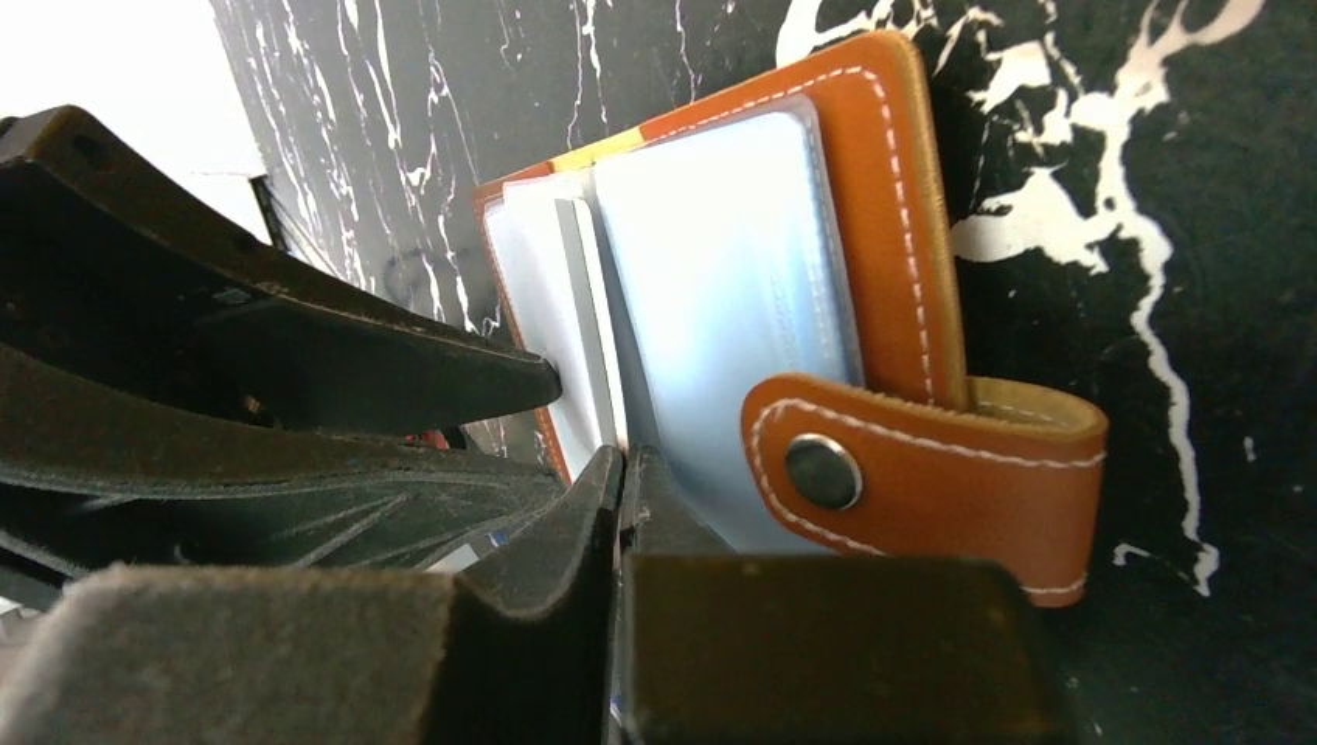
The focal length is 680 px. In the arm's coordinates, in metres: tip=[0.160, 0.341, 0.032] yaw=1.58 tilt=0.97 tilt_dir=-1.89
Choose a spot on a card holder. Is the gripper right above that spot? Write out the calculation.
Card holder: at (966, 453)
Where the gripper would land: (690, 427)
Error right in the picture ≈ 0.071 m
Error up in the picture ≈ 0.053 m (measured in the arm's xy plane; from this camera angle, the point appears below the landing spot)
Picture right, in the arm's axes = (cos(yaw), sin(yaw)) = (cos(1.58), sin(1.58)) = (-0.009, 1.000)
Picture up, in the arm's axes = (-sin(yaw), cos(yaw)) = (-1.000, -0.009)
Move = error right · picture right + error up · picture up = 0.071 · (-0.009, 1.000) + 0.053 · (-1.000, -0.009) = (-0.054, 0.071) m
Target = tip + move = (0.160, 0.341) + (-0.054, 0.071) = (0.106, 0.412) m
Length of the move = √((-0.054)² + 0.071²) = 0.089 m
Lined up (within 0.02 m)? 0.089 ≥ 0.02, so no
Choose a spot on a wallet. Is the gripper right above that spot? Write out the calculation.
Wallet: at (719, 247)
Where the gripper would land: (690, 427)
Error right in the picture ≈ 0.025 m
Error up in the picture ≈ 0.059 m
Picture right, in the arm's axes = (cos(yaw), sin(yaw)) = (cos(1.58), sin(1.58)) = (-0.009, 1.000)
Picture up, in the arm's axes = (-sin(yaw), cos(yaw)) = (-1.000, -0.009)
Move = error right · picture right + error up · picture up = 0.025 · (-0.009, 1.000) + 0.059 · (-1.000, -0.009) = (-0.059, 0.024) m
Target = tip + move = (0.160, 0.341) + (-0.059, 0.024) = (0.101, 0.365) m
Length of the move = √((-0.059)² + 0.024²) = 0.064 m
Lined up (within 0.02 m)? 0.064 ≥ 0.02, so no
